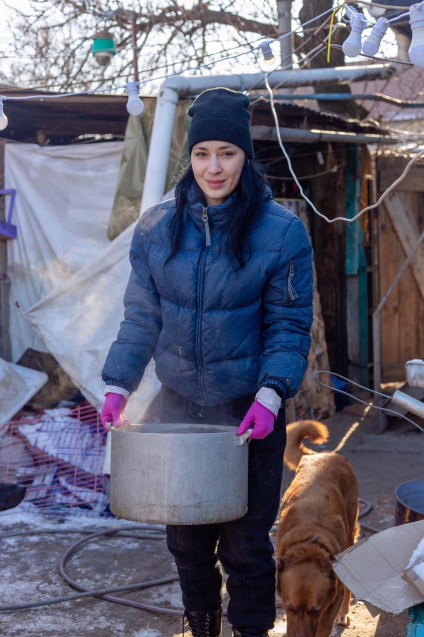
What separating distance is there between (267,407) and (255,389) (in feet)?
0.77

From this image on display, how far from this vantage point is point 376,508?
498cm

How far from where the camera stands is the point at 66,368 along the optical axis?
5219 millimetres

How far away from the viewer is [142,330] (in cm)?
266

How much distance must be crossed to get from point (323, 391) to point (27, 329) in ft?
10.4

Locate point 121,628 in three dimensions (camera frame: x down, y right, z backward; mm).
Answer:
(1456, -424, -3268)

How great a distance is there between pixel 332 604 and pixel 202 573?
31.5 inches

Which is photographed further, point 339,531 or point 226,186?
point 339,531

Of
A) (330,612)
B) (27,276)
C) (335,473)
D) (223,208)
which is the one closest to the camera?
(223,208)

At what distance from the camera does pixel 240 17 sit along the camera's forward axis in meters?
10.6

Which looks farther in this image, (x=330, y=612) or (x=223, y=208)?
(x=330, y=612)

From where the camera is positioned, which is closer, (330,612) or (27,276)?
(330,612)

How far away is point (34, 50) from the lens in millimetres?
10953

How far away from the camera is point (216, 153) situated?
2475 mm

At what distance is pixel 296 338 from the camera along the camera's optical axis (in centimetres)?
245

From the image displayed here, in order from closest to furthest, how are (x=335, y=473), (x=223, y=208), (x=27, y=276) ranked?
(x=223, y=208) → (x=335, y=473) → (x=27, y=276)

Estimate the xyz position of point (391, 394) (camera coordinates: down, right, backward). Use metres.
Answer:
(0.84, 2.00, -7.76)

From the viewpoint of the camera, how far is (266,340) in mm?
2518

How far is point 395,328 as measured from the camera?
28.3ft

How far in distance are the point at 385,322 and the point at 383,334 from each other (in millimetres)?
150

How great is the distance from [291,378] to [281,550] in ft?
3.92

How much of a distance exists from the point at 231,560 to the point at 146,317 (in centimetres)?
96

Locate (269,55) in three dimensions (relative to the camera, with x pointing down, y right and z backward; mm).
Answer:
(-1648, 358, -4355)
